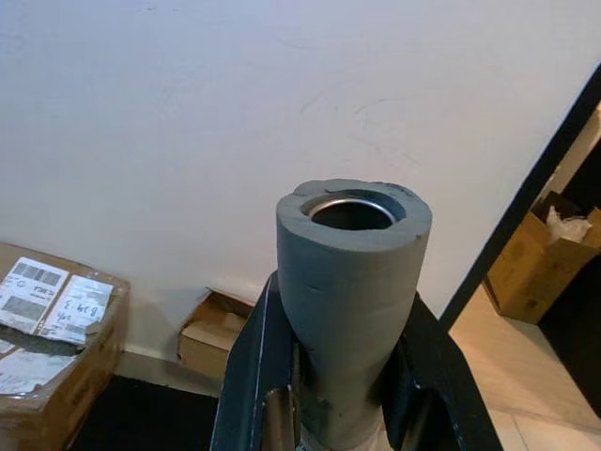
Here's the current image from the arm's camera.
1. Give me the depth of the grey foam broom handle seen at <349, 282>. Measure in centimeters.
It's 5.9 centimeters away.
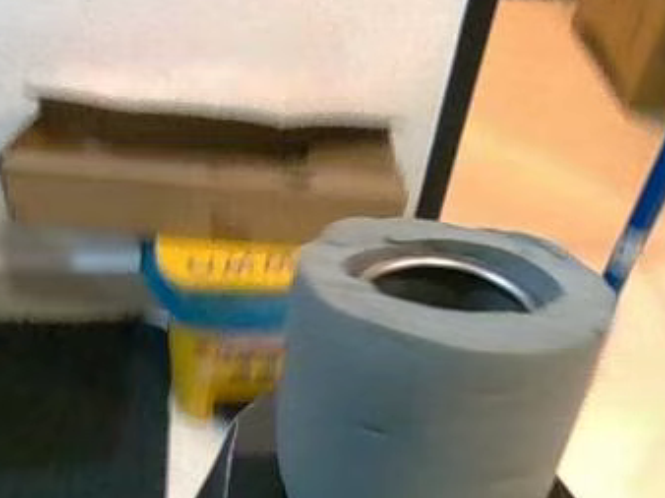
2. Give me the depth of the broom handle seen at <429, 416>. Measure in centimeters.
It's 5.7 centimeters away.
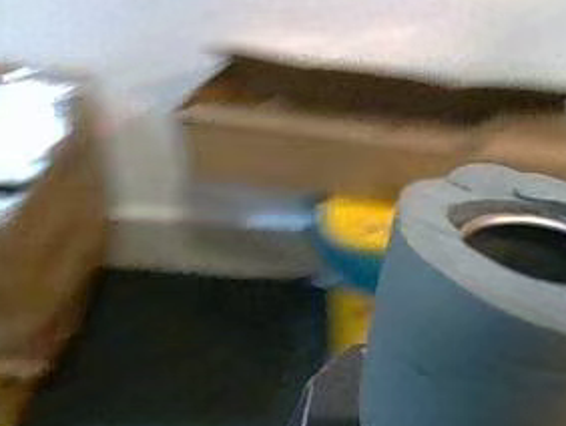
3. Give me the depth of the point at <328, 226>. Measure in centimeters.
It's 89.2 centimeters away.
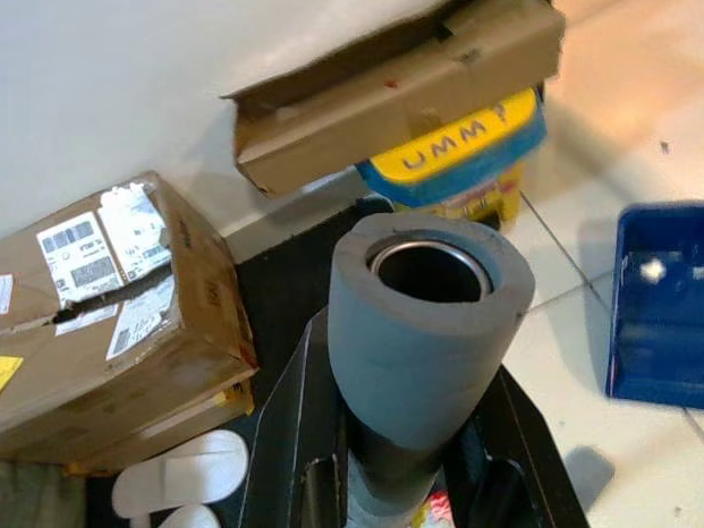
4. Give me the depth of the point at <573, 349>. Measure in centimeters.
It's 73.2 centimeters away.
